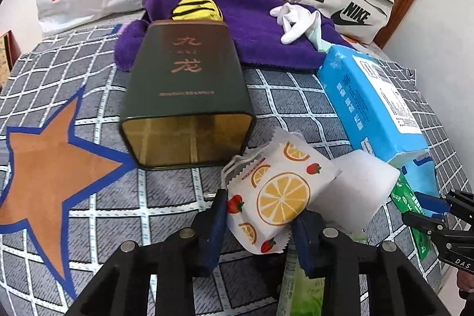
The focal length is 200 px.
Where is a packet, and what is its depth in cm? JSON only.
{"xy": [287, 174], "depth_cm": 10.6}
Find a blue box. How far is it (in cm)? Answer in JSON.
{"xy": [379, 124], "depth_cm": 16.6}
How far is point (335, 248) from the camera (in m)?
0.067
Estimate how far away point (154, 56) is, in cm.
11.3
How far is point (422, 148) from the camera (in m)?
0.167
